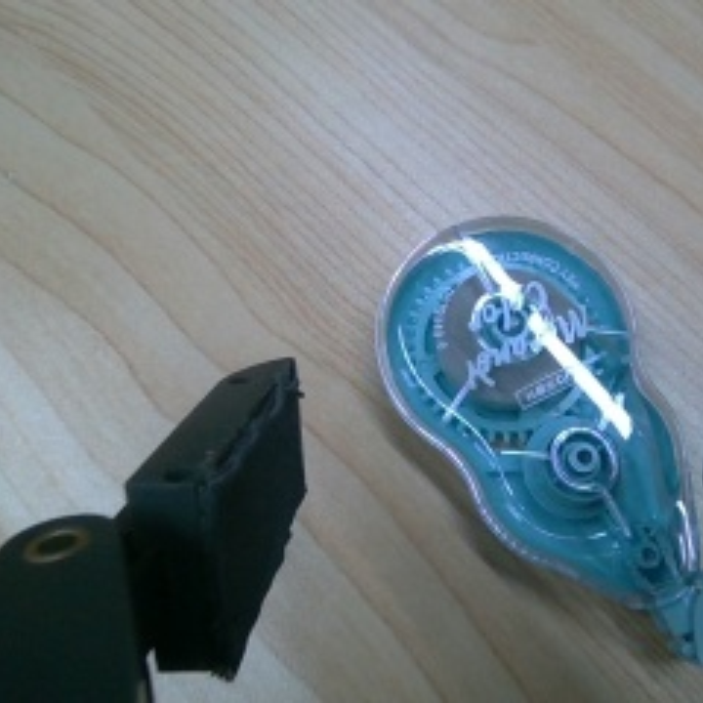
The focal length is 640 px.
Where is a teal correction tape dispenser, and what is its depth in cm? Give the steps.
Location: (534, 426)
Opposite edges: (472, 493), (666, 410)
Apparent size = sqrt((666 - 472)**2 + (493 - 410)**2) = 211 px
Actual size ~ 4.1 cm
Distance from the camera = focal length * actual size / apparent size = 640 * 4.1 / 211 = 12.4 cm
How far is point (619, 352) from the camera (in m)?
0.123
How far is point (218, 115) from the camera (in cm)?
15.6
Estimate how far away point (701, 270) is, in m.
0.145
